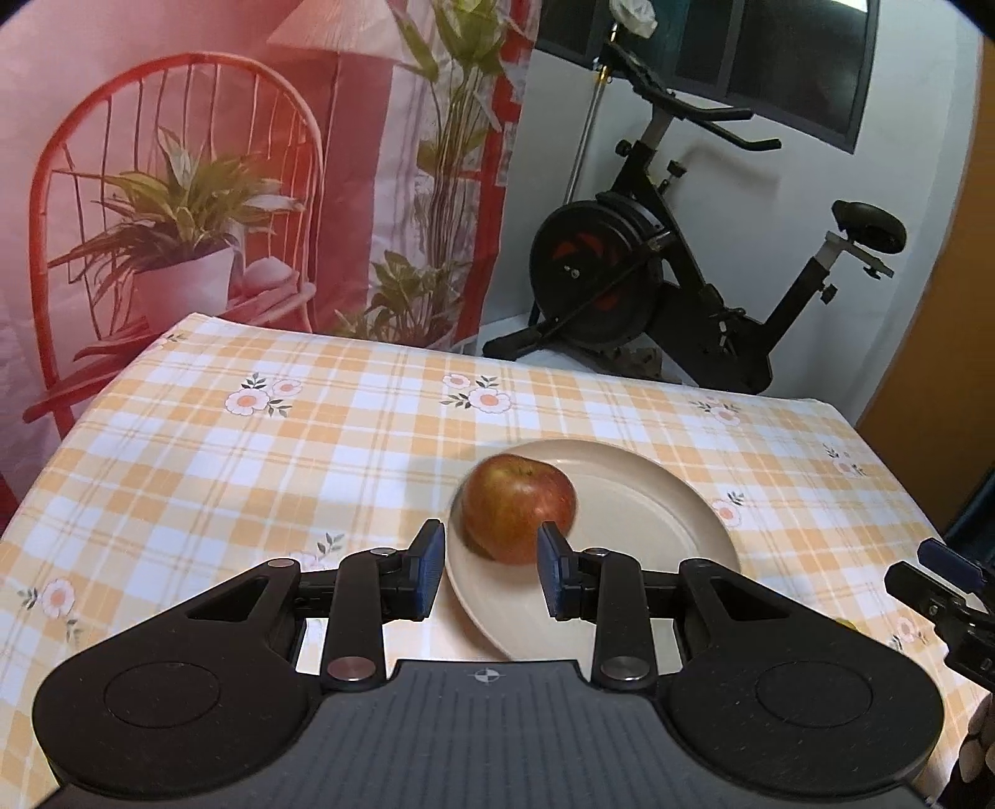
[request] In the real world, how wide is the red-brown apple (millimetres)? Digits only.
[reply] 66
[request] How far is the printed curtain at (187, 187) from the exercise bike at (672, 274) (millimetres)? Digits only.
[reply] 1237
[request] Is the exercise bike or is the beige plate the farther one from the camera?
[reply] exercise bike
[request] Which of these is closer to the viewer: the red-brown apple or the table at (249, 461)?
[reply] red-brown apple
